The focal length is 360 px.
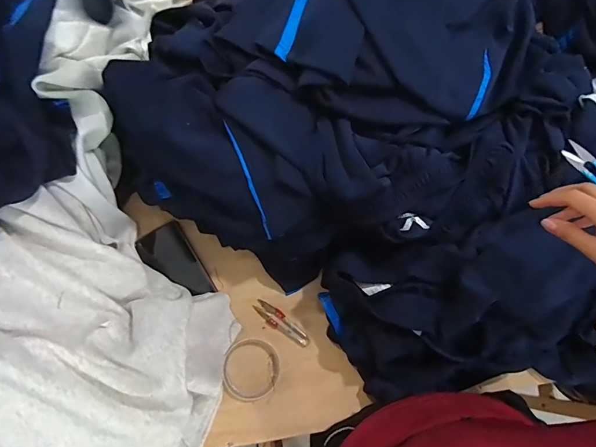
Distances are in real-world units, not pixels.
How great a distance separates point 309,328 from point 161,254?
0.436 metres

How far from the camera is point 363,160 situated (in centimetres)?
43.3

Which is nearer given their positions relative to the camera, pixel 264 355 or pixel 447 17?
pixel 447 17

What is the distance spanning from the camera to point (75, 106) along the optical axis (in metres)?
0.510

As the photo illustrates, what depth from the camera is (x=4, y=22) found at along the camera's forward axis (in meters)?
0.482

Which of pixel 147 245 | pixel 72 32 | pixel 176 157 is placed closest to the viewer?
pixel 176 157

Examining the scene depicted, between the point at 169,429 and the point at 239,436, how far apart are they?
99 mm

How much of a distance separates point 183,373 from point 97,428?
0.445 feet

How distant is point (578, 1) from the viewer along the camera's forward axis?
61.9cm

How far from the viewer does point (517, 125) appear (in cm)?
51.7

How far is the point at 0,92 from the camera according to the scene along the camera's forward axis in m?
0.463

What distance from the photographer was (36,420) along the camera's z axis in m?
0.452

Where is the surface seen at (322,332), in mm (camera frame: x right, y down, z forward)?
(40, 172, 575)

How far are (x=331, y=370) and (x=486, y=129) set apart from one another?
1.460 ft

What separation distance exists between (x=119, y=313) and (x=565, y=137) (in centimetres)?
68.3

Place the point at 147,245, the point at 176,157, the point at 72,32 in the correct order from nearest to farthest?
the point at 176,157 < the point at 72,32 < the point at 147,245

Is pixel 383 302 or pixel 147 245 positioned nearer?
pixel 383 302

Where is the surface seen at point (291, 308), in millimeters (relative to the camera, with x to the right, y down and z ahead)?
(-10, 137, 583)

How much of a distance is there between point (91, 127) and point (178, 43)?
0.558ft

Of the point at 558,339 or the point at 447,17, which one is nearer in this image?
the point at 447,17

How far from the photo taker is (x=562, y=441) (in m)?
0.219

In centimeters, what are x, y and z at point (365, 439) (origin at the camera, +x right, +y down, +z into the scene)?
(7.9, 25.0, 42.0)

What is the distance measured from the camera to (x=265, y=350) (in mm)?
567
